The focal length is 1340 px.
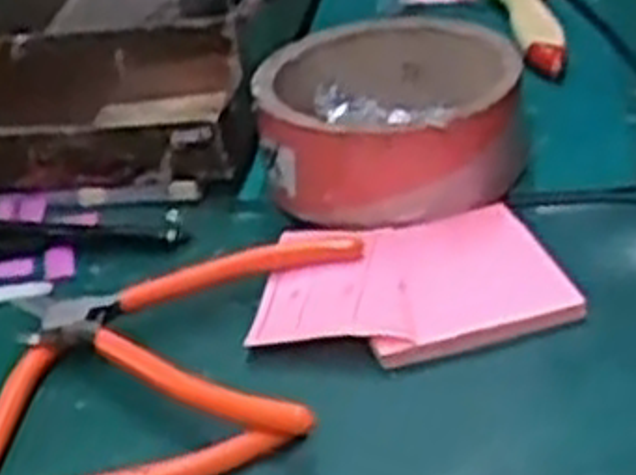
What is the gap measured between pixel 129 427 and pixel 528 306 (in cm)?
16.4

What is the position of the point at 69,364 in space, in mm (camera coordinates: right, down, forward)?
(-98, 50, 527)

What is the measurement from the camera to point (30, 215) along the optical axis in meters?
0.635

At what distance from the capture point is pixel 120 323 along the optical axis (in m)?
0.530

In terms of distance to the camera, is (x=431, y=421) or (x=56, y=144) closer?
(x=431, y=421)

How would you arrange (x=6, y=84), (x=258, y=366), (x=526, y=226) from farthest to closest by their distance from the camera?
(x=6, y=84), (x=526, y=226), (x=258, y=366)

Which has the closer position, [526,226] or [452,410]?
[452,410]

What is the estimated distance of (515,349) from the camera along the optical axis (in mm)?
524

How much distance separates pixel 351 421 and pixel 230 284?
0.101 metres

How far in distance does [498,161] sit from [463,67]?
0.221 ft

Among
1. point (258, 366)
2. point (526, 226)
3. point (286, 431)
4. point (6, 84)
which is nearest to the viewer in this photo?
point (286, 431)

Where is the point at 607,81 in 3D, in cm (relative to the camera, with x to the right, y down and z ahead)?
(14.4, -7.8, 67.0)

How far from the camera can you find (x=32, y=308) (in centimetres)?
55.6

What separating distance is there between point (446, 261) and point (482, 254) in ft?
0.050

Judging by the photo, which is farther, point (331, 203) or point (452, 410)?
point (331, 203)

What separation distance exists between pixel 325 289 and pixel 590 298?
10.7cm

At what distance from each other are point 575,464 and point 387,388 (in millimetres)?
79

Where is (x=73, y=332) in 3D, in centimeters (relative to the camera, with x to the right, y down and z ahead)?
(-9.7, 3.8, 53.3)

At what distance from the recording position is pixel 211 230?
2.032 feet

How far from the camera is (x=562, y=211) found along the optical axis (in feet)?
1.963

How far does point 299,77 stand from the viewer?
0.661m

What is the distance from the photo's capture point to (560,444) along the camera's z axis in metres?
0.475

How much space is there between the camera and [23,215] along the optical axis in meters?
0.634
